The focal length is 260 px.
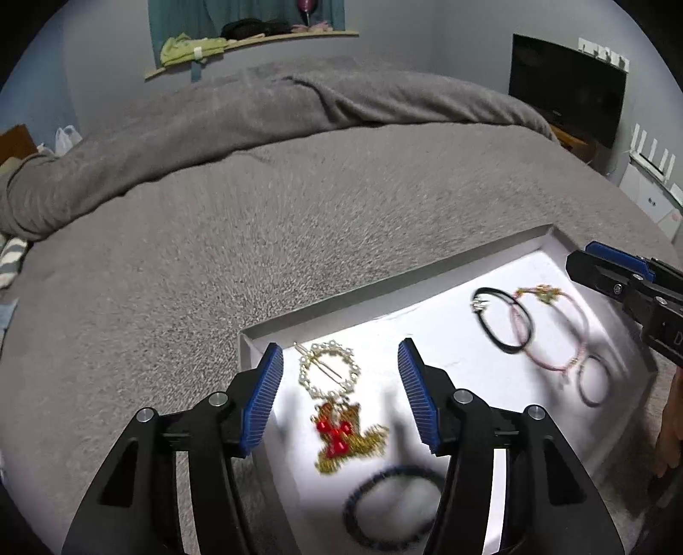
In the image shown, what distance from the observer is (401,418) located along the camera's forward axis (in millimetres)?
143

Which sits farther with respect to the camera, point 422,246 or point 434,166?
point 434,166

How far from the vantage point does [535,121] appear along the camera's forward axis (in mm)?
524

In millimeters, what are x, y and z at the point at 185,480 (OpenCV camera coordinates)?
(-103, 132, 114)

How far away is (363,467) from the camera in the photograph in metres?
0.125

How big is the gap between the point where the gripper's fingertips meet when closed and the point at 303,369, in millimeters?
51

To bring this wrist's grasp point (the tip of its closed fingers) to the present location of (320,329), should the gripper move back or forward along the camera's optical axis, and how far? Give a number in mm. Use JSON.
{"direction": "forward", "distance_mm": 45}

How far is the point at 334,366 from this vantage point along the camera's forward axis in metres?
0.168

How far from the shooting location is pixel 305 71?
0.714 meters

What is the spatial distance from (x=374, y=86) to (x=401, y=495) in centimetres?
63.8

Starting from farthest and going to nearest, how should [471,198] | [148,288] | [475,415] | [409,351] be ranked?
[471,198]
[148,288]
[409,351]
[475,415]

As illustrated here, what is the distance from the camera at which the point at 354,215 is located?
0.272 meters

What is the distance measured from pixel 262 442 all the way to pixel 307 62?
3.749 ft

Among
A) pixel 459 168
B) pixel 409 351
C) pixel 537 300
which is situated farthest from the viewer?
pixel 459 168

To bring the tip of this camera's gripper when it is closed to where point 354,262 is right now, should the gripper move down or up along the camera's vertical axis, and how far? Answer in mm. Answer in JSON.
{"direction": "up", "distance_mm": 52}

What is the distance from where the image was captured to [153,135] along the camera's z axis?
0.389 metres

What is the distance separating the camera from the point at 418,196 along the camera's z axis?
291mm

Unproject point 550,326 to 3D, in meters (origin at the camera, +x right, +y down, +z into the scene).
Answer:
(0.172, 0.036, 0.164)

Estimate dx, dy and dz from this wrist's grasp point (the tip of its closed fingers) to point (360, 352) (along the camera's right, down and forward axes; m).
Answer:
(0.014, 0.012, 0.043)

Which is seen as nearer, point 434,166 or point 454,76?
point 434,166

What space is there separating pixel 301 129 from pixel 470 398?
514mm

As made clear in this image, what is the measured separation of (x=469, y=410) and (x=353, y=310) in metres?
0.113

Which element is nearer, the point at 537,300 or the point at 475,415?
the point at 475,415

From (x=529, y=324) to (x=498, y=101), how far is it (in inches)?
26.98

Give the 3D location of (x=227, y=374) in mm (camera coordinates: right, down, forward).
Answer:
(-82, 66, 169)

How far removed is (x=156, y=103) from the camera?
2.079 feet

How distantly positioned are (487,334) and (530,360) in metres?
0.042
